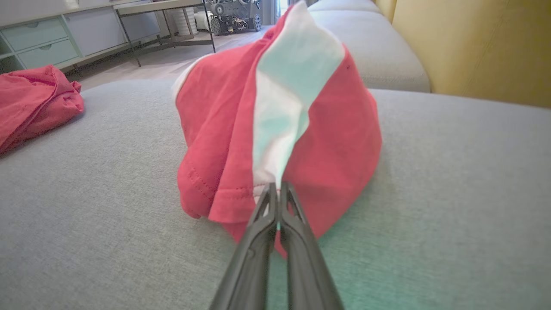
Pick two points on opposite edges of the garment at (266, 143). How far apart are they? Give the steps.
Real size ≈ 13.1 cm
Edges: (180, 192), (365, 88)
Apparent size = √((365 − 180)² + (192 − 88)²) = 212 px
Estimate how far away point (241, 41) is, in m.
2.49
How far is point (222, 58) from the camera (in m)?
0.14
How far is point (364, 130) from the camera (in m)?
0.13
